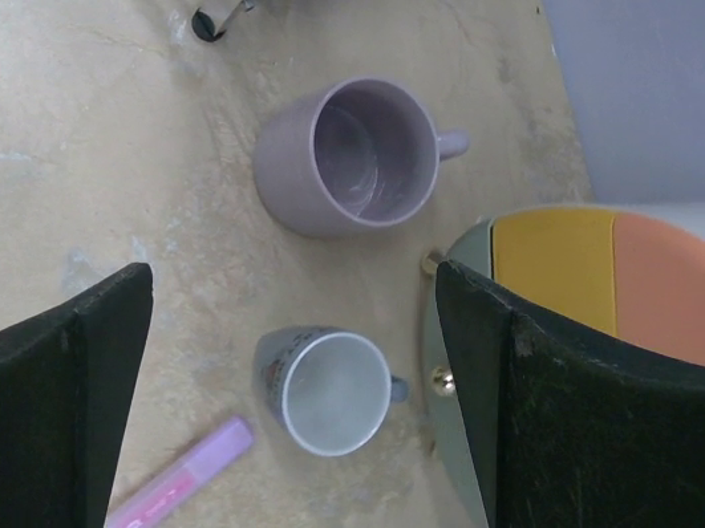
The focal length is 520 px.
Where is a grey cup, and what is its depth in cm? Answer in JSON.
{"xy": [345, 162], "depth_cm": 39.1}
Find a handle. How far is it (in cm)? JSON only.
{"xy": [454, 142], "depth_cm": 34.4}
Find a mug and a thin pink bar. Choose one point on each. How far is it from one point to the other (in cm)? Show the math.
Mug: at (328, 385), depth ≈ 33.1 cm
Thin pink bar: at (169, 491), depth ≈ 32.3 cm
Difference in the image plane ≈ 11.9 cm
Depth difference = 33.1 − 32.3 = 0.8 cm
Straight-line distance = √(difference in the image plane² + depth difference²) = √(11.9² + 0.8²) = 11.9 cm
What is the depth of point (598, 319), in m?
0.262
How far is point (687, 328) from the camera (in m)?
0.226
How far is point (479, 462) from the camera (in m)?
0.117
